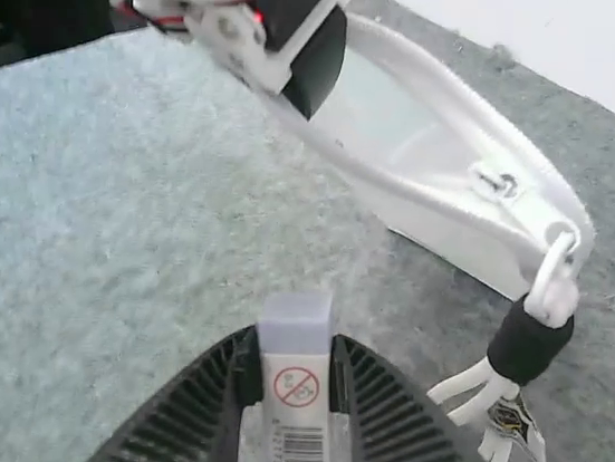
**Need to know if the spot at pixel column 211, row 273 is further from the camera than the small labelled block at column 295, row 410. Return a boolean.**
true

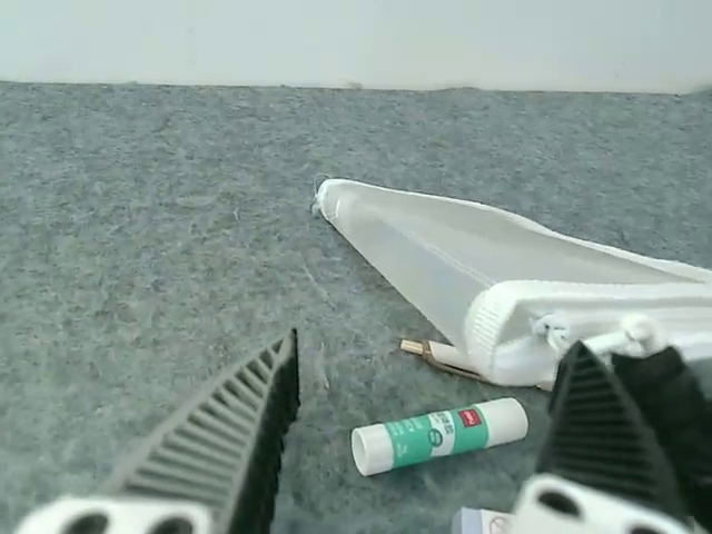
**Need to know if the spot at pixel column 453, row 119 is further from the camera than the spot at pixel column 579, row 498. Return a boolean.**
true

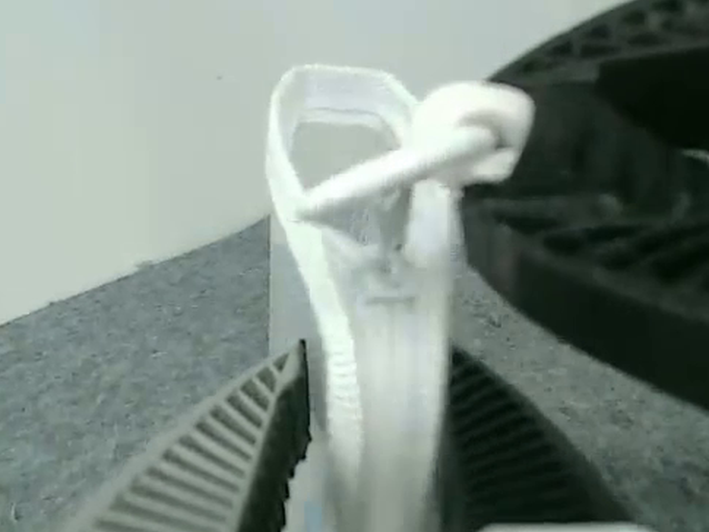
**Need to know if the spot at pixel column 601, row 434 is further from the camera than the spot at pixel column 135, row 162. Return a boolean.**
false

